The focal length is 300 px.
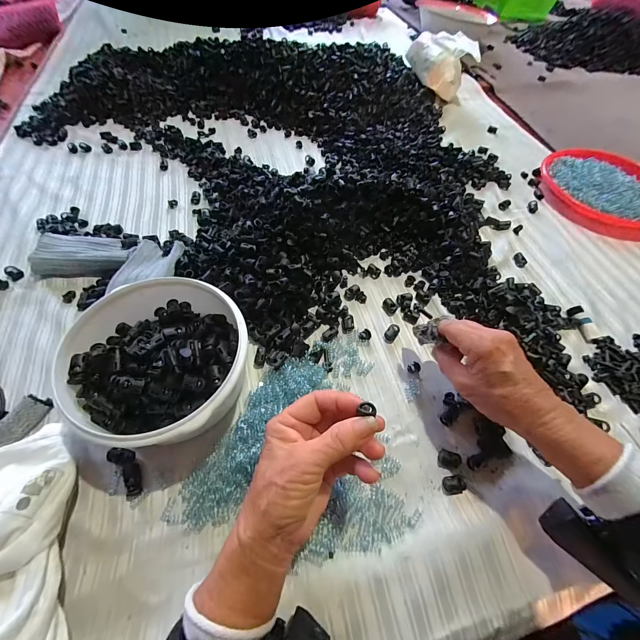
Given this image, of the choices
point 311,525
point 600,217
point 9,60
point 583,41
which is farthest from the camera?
point 583,41

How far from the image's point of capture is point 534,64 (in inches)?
32.54

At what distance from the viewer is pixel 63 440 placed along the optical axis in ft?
0.926

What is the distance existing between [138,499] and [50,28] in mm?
1209

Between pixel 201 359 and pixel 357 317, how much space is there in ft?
0.646

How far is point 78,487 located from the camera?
0.912 feet

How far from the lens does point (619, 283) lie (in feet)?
1.436

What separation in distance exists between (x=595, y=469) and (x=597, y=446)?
0.017 metres

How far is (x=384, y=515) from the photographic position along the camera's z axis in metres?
0.276

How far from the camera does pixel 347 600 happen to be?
24.0cm

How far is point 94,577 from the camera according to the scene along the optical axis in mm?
247

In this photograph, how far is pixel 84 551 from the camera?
0.255 m

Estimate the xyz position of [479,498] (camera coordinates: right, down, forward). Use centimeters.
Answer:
(15.1, 16.9, 28.6)

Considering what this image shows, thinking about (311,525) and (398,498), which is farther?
(398,498)

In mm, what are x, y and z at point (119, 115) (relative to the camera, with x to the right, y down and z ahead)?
(-405, -412, 610)

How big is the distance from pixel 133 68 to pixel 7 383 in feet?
2.272

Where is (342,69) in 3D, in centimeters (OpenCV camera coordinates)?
(4.9, -53.4, 64.4)

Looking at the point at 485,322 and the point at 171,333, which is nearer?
the point at 171,333

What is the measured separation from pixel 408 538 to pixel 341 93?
750 mm

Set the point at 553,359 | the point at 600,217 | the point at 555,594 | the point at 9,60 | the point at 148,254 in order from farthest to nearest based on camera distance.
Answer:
the point at 9,60 → the point at 600,217 → the point at 148,254 → the point at 553,359 → the point at 555,594

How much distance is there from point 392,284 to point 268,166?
0.323 m

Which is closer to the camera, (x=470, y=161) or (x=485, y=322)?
(x=485, y=322)

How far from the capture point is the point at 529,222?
0.499 metres
